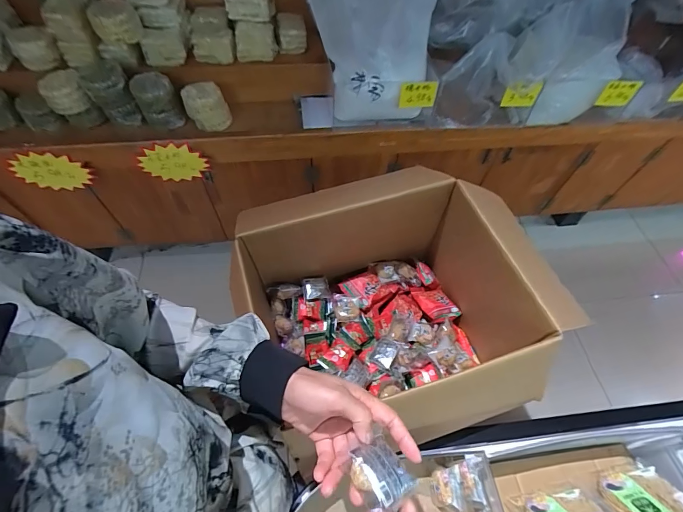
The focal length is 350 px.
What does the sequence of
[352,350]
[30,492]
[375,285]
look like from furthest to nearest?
[375,285], [352,350], [30,492]

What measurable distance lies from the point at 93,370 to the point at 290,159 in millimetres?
1006

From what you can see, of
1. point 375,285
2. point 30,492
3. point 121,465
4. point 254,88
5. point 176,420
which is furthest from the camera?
point 254,88

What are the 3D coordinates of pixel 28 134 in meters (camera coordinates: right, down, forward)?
(-0.967, -0.375, 1.077)

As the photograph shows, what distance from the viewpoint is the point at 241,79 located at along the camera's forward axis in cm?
112.7

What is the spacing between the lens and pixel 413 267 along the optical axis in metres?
0.794

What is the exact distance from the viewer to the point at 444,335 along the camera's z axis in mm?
712

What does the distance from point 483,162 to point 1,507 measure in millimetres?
1381

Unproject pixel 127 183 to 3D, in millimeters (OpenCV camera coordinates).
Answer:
(-685, -231, 1116)

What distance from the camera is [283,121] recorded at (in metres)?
1.238

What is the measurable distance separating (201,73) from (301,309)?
0.877 meters

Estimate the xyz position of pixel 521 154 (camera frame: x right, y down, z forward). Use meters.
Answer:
(0.643, -0.362, 1.244)

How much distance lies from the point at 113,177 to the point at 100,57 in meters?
0.337

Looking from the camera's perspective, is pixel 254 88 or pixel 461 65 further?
pixel 254 88

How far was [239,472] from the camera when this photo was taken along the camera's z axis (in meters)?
0.394

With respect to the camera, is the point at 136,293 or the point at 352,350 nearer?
the point at 136,293

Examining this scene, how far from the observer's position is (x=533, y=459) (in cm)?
55.1

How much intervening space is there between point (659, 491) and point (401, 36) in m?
1.044

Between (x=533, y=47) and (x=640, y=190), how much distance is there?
3.288 ft

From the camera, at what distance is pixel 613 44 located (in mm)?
915

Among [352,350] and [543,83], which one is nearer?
[352,350]

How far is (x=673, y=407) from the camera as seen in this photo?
620mm

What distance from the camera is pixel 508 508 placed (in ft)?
1.665
